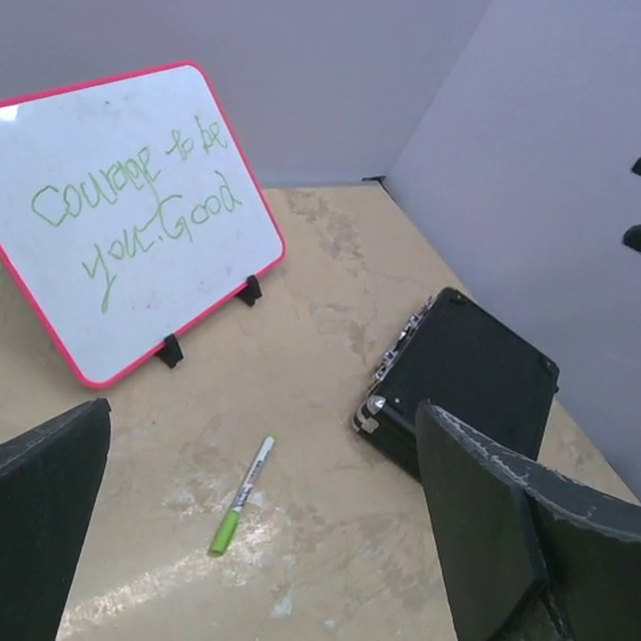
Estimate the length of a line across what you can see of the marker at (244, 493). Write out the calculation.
Real size ≈ 13.5 cm
Edges: (215, 553), (273, 437)
Size in the image = √((273 − 215)² + (553 − 437)²) = 130 px
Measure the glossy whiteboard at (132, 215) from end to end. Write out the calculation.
Real size ≈ 27.6 cm
Edges: (53, 90), (199, 319)
Size in the image = √((199 − 53)² + (319 − 90)²) = 272 px
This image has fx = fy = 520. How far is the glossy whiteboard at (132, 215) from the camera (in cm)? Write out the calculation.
Depth = focal length × real size ÷ size in the image = 520 × 27.6 ÷ 272 = 52.8 cm
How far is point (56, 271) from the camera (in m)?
0.492
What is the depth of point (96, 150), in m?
0.539
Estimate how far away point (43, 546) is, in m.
0.106
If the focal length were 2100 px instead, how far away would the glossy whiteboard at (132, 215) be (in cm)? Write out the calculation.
Depth = focal length × real size ÷ size in the image = 2100 × 27.6 ÷ 272 = 213.1 cm
